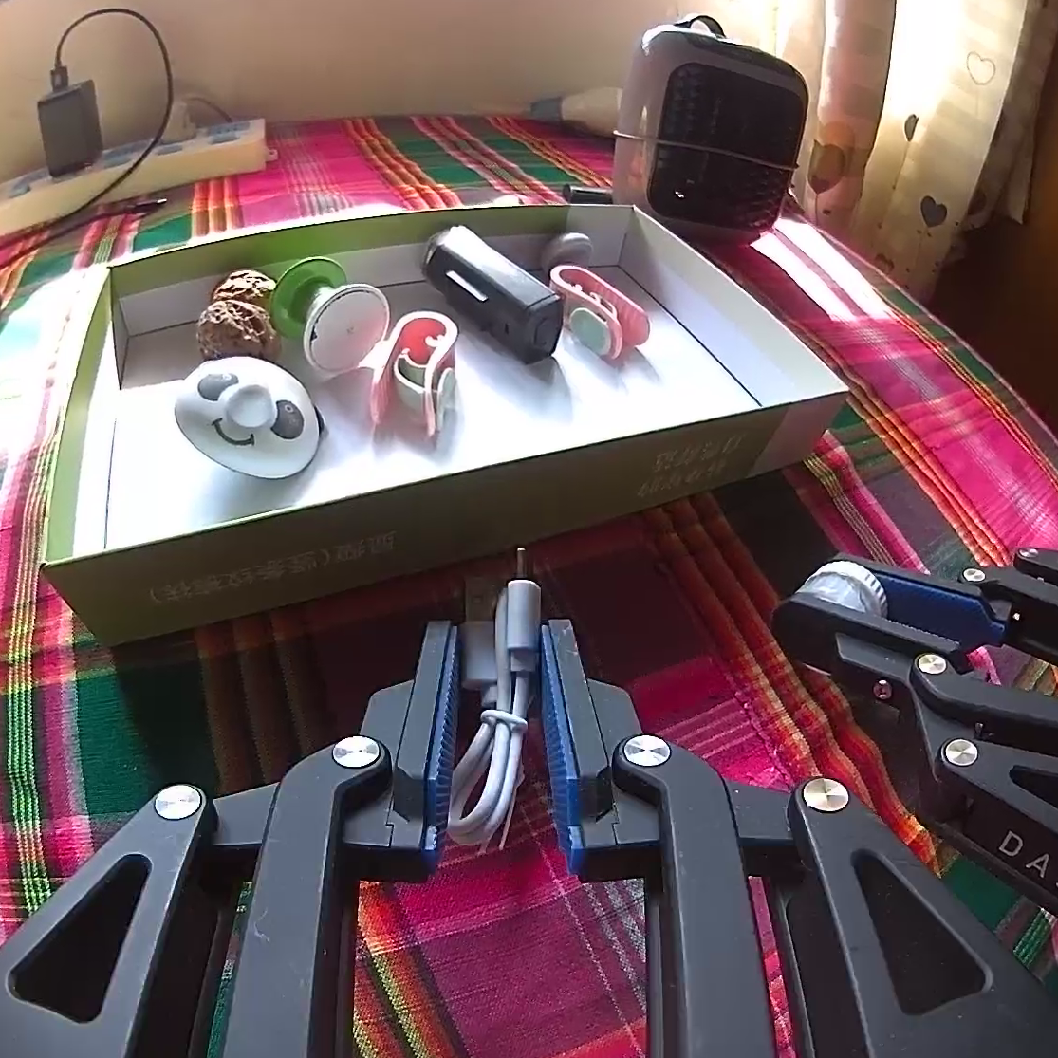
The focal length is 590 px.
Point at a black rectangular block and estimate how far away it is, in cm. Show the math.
Position in the image: (495, 293)
Edge pixels: (472, 320), (516, 264)
Size in the image = √((516 − 472)² + (320 − 264)²) = 71 px
True size ≈ 2.7 cm
Distance from the camera = focal length × true size ÷ size in the image = 590 × 2.7 ÷ 71 = 22.4 cm
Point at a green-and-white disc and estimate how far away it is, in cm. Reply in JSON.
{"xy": [332, 310], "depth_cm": 17.8}
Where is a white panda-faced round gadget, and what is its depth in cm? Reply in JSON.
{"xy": [249, 417], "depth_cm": 15.3}
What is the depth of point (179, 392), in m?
0.15
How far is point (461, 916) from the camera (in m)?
0.10
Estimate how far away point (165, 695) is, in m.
0.12
